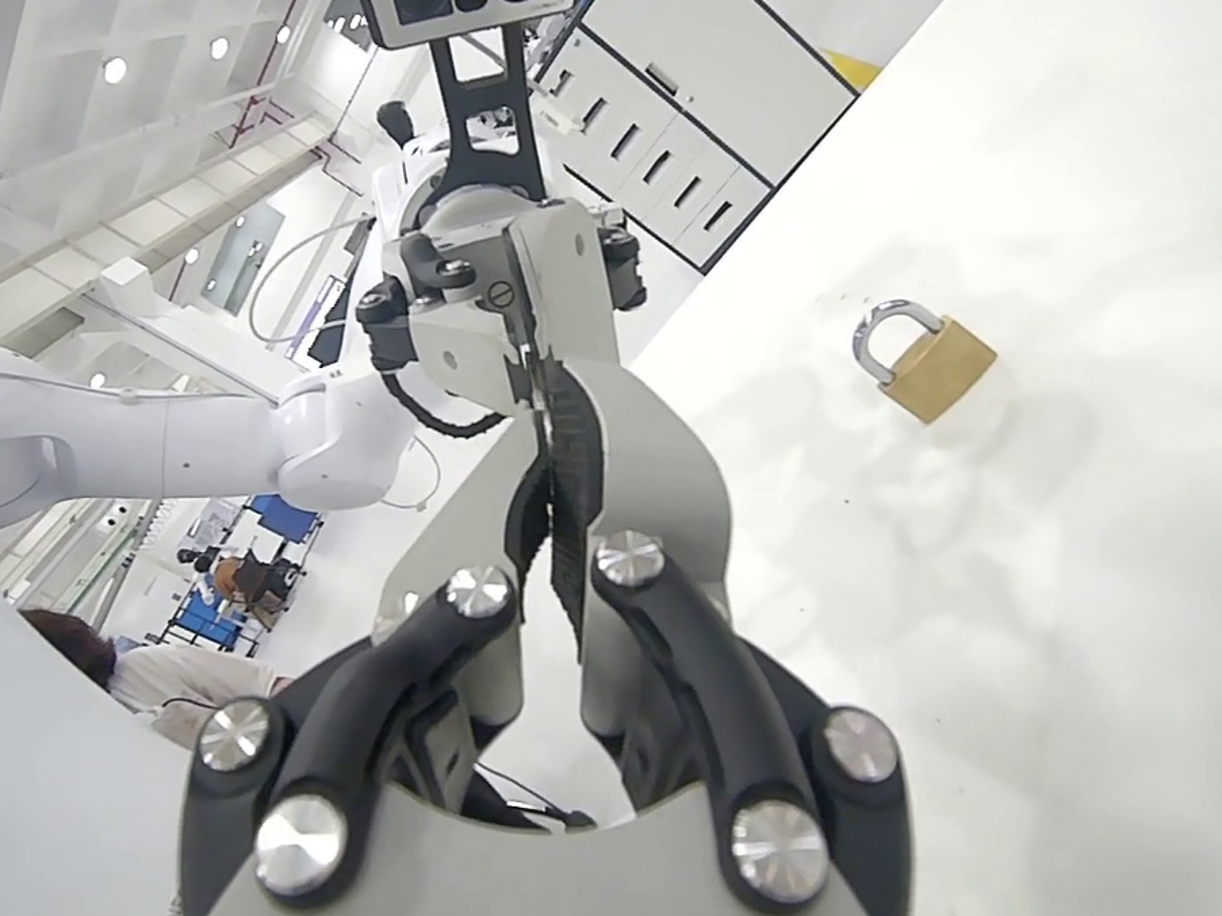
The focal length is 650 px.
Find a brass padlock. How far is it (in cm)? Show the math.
Location: (926, 361)
Edge pixels: (885, 394), (946, 317)
Apparent size = sqrt((946 - 885)^2 + (394 - 317)^2) = 98 px
Physical size ≈ 4.5 cm
Depth = focal length * physical size / apparent size = 650 * 4.5 / 98 = 29.8 cm
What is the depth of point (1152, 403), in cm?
22.2
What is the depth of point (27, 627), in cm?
37.6
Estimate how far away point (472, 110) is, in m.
0.234
